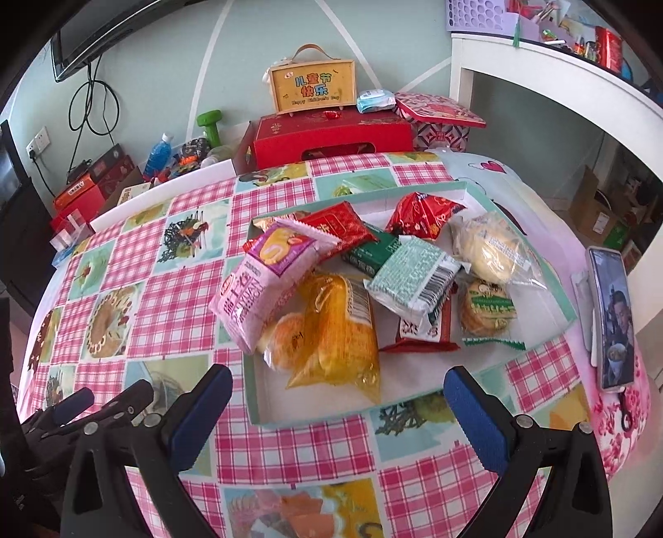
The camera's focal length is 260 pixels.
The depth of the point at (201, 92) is 47 cm.
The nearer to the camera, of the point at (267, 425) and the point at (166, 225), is the point at (267, 425).
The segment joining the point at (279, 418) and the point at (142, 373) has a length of 16 cm.
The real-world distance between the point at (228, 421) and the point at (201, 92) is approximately 78 cm.
